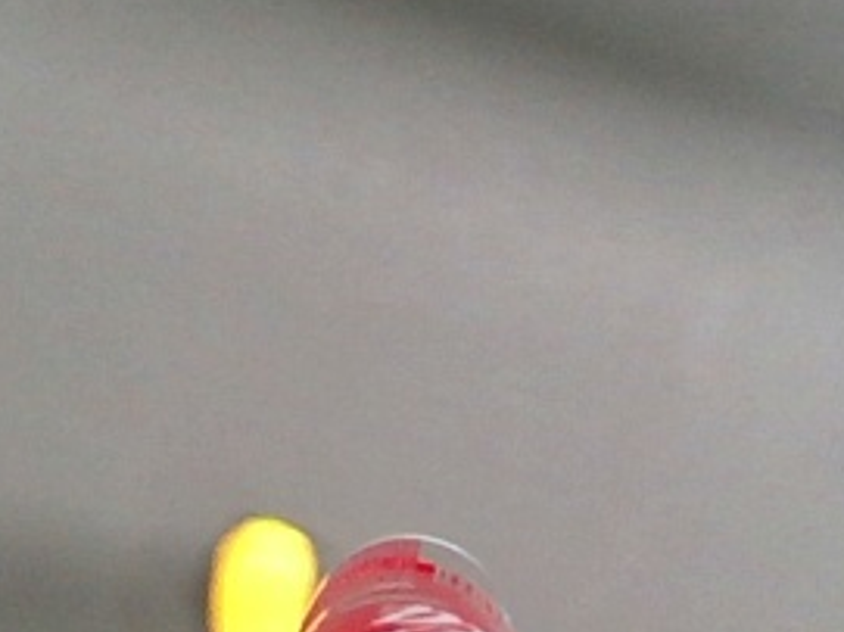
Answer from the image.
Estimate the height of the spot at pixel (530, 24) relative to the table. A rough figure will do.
~0cm
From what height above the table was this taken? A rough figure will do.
~67cm
